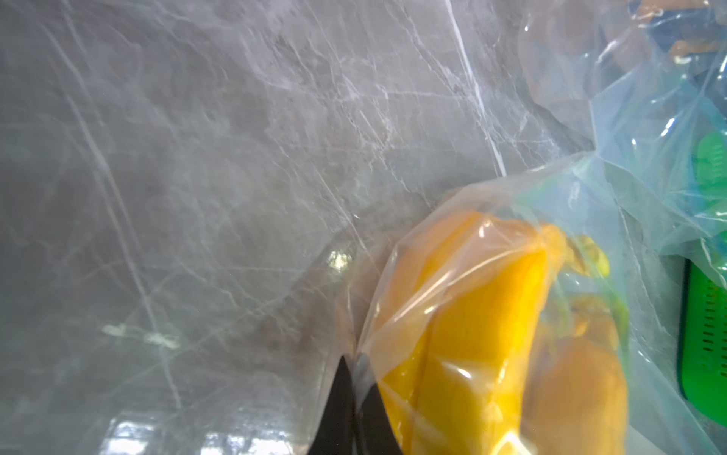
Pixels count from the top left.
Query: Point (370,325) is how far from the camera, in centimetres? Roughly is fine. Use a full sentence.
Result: The z-distance from the camera to point (370,325) is 13 centimetres.
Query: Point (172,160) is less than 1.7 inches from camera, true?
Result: no
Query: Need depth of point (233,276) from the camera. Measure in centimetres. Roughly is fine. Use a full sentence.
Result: Point (233,276) is at a depth of 11 centimetres.
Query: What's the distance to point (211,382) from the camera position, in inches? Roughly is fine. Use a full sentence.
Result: The camera sees point (211,382) at a depth of 4 inches.
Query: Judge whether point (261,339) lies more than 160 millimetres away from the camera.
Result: no
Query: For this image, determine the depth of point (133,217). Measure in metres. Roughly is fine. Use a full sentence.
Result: The distance from the camera to point (133,217) is 0.10 metres.
